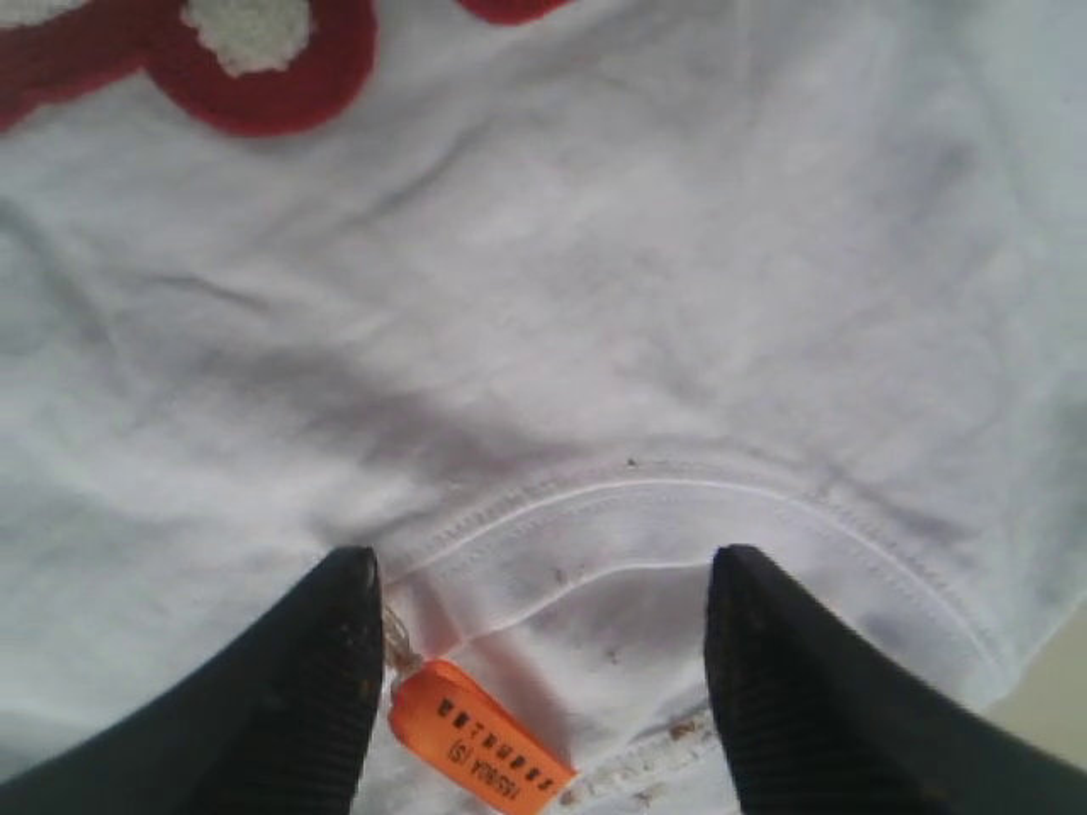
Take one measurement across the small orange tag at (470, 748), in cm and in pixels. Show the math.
Real span ≈ 1.5 cm
Endpoints: (446, 775), (505, 710)
Apparent span = sqrt((505 - 446)^2 + (775 - 710)^2) = 88 px
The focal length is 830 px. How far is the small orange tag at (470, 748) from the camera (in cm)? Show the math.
Depth = focal length * real span / apparent span = 830 * 1.5 / 88 = 14.1 cm
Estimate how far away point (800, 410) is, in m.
0.167
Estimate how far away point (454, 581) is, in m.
0.154
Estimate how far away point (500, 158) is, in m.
0.145
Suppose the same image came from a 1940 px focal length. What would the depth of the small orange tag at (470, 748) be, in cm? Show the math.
Depth = focal length * real span / apparent span = 1940 * 1.5 / 88 = 33.1 cm
